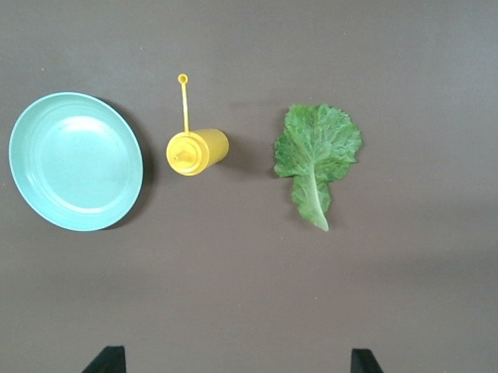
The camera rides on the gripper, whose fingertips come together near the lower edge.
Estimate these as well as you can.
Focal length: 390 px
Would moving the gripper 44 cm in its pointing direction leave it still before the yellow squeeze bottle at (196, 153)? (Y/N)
N
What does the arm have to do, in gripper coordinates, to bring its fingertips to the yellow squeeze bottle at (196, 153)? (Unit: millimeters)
61 mm to the left / 99 mm up / 254 mm forward
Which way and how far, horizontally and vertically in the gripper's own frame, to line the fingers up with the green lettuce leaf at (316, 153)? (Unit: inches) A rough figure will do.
3 in to the right / 4 in up
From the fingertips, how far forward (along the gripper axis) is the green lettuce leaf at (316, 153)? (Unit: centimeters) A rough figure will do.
37 cm
